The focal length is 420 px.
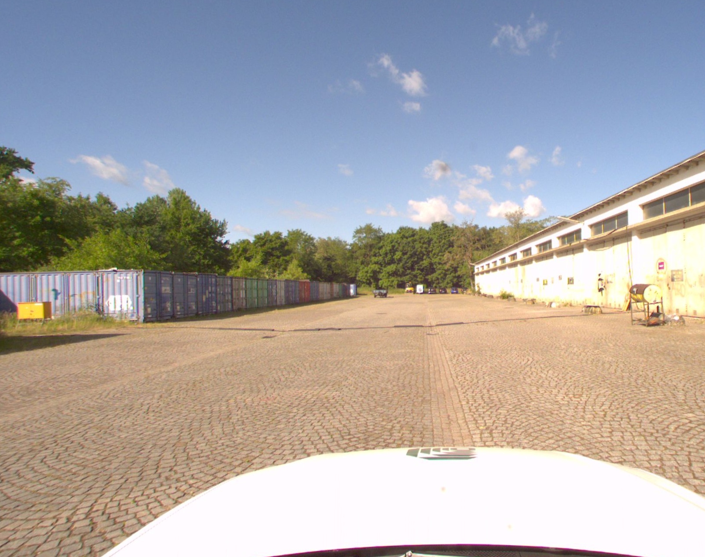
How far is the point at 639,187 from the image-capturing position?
16670 millimetres

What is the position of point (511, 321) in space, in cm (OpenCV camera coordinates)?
(647, 174, 1613)

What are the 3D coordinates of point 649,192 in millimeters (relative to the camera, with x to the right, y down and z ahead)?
(12680, -3662, 16014)

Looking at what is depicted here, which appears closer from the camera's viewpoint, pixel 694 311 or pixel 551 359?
pixel 551 359

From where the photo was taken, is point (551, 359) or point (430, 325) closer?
point (551, 359)

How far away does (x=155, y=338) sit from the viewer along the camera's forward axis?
16.2 metres

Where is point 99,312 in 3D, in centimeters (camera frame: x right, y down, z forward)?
(-1158, 162, 2291)

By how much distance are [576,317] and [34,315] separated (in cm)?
2341

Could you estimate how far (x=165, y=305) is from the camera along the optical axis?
80.2 ft

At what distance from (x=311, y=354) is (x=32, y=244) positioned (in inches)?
1645

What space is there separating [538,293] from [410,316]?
1744cm

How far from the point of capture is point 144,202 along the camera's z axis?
2283 inches

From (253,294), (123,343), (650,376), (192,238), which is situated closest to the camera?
(650,376)

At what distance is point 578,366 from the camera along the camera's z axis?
686 centimetres

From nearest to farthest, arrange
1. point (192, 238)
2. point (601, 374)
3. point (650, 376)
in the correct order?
1. point (650, 376)
2. point (601, 374)
3. point (192, 238)

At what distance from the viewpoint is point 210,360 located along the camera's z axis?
35.8 ft

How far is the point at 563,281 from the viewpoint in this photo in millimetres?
27763

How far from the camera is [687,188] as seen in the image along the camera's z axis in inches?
542

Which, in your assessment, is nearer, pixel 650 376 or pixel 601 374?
pixel 650 376

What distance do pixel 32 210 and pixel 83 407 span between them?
1772 inches

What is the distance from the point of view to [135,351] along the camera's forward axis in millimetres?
13232

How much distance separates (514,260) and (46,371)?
39.8m

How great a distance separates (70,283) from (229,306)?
1014 cm
